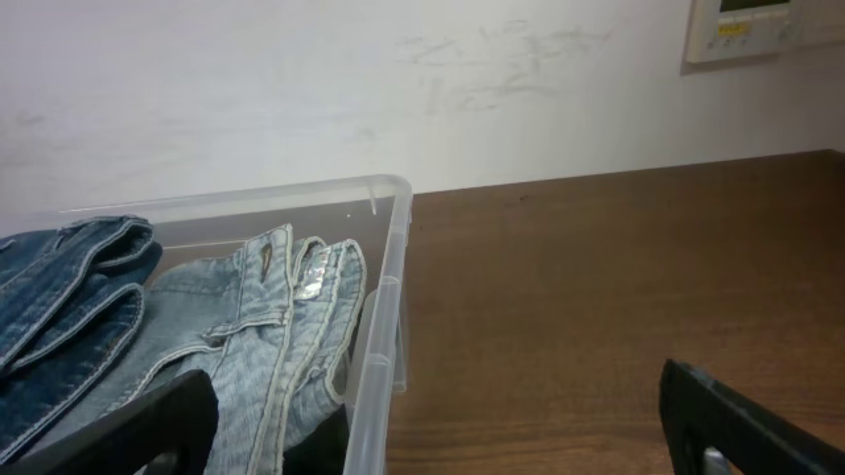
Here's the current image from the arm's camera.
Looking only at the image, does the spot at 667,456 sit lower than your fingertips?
yes
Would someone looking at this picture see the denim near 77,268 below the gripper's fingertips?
no
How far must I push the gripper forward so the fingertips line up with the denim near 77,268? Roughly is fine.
0.14 meters
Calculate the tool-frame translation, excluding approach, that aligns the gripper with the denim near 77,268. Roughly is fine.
0.20 meters to the left / 0.05 meters down
